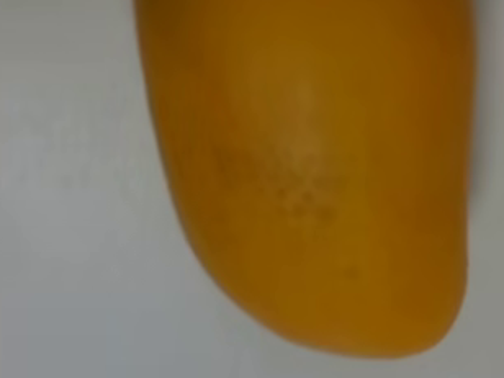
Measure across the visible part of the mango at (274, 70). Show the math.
Physical size ≈ 6.1 cm
Opposite edges: (144, 70), (473, 70)
Size in the image = 473 − 144 = 329 px
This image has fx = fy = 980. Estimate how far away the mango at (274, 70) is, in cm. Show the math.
Distance from the camera = focal length × physical size ÷ size in the image = 980 × 6.1 ÷ 329 = 18.2 cm
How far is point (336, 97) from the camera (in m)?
0.17
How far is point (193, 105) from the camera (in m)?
0.17
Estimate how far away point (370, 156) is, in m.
0.17
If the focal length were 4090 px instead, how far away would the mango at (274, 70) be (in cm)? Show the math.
Distance from the camera = focal length × physical size ÷ size in the image = 4090 × 6.1 ÷ 329 = 75.8 cm
